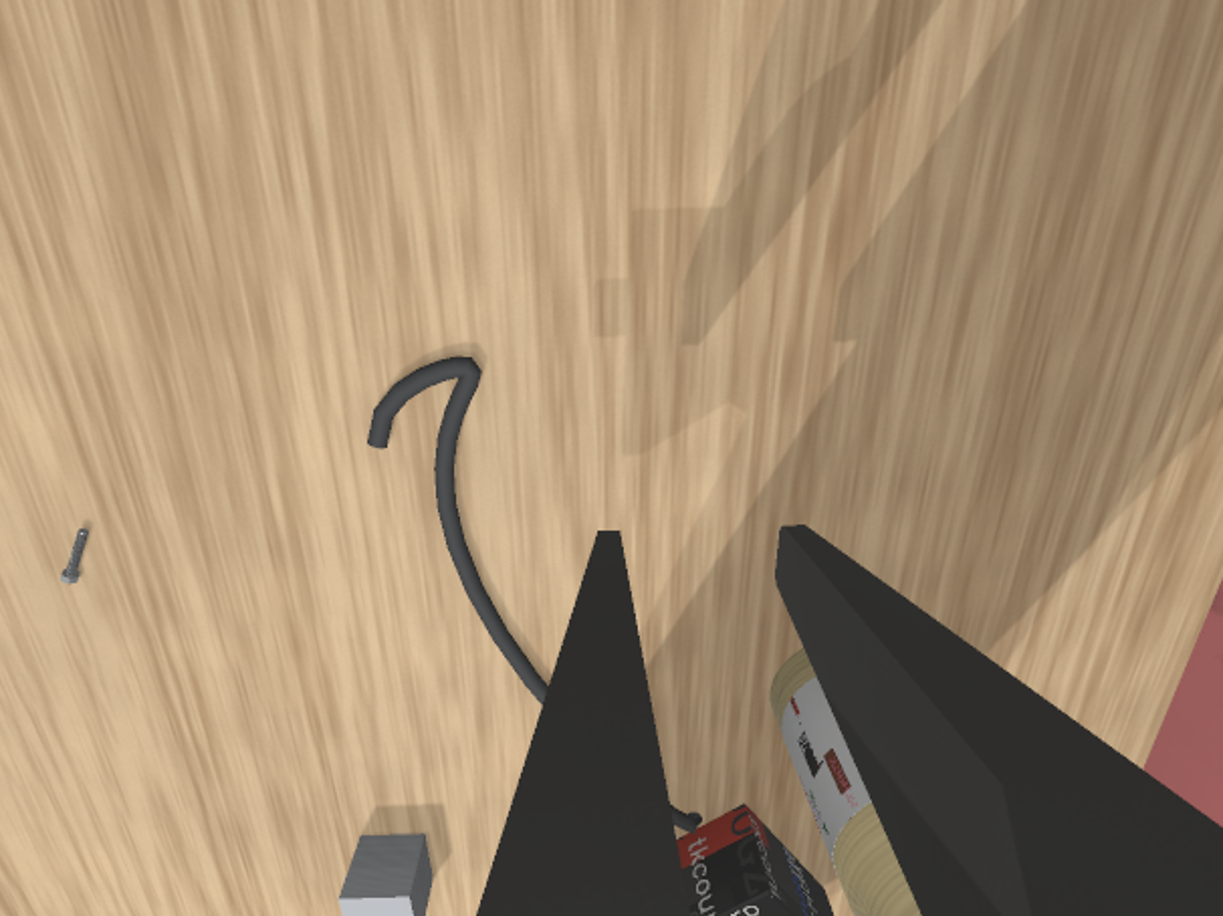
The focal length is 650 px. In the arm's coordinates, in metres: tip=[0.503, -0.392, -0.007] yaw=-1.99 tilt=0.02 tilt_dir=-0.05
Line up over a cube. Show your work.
Cube: pixel (386, 890)
Going straight down, the gripper lands at: (668, 469)
Offset right in the picture ≈ -0.105 m
Offset up in the picture ≈ -0.156 m
Picture right, in the arm's axes = (cos(yaw), sin(yaw)) = (cos(-1.99), sin(-1.99)) = (-0.407, -0.913)
Picture up, in the arm's axes = (-sin(yaw), cos(yaw)) = (0.913, -0.407)
Move = offset right × picture right + offset up × picture up = -0.105 × (-0.407, -0.913) + (-0.156) × (0.913, -0.407) = (-0.100, 0.159) m
Goal = tip + move = (0.503, -0.392) + (-0.100, 0.159) = (0.403, -0.233) m
Length of the move = √((-0.100)² + 0.159²) = 0.188 m
Already lined up (within 0.02 m)? 0.188 ≥ 0.02, so no
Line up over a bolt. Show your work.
Bolt: pixel (75, 557)
Going straight down, the gripper lands at: (668, 469)
Offset right in the picture ≈ -0.194 m
Offset up in the picture ≈ -0.023 m
Picture right, in the arm's axes = (cos(yaw), sin(yaw)) = (cos(-1.99), sin(-1.99)) = (-0.407, -0.913)
Picture up, in the arm's axes = (-sin(yaw), cos(yaw)) = (0.913, -0.407)
Move = offset right × picture right + offset up × picture up = -0.194 × (-0.407, -0.913) + (-0.023) × (0.913, -0.407) = (0.058, 0.186) m
Goal = tip + move = (0.503, -0.392) + (0.058, 0.186) = (0.561, -0.206) m
Length of the move = √(0.058² + 0.186²) = 0.195 m
Already lined up (within 0.02 m)? 0.195 ≥ 0.02, so no
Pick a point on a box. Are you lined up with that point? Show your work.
Box: pixel (755, 900)
Going straight down, the gripper lands at: (668, 469)
Offset right in the picture ≈ 0.030 m
Offset up in the picture ≈ -0.148 m
Picture right, in the arm's axes = (cos(yaw), sin(yaw)) = (cos(-1.99), sin(-1.99)) = (-0.407, -0.913)
Picture up, in the arm's axes = (-sin(yaw), cos(yaw)) = (0.913, -0.407)
Move = offset right × picture right + offset up × picture up = 0.030 × (-0.407, -0.913) + (-0.148) × (0.913, -0.407) = (-0.147, 0.033) m
Goal = tip + move = (0.503, -0.392) + (-0.147, 0.033) = (0.356, -0.359) m
Length of the move = √((-0.147)² + 0.033²) = 0.151 m
Lined up (within 0.02 m)? 0.151 ≥ 0.02, so no
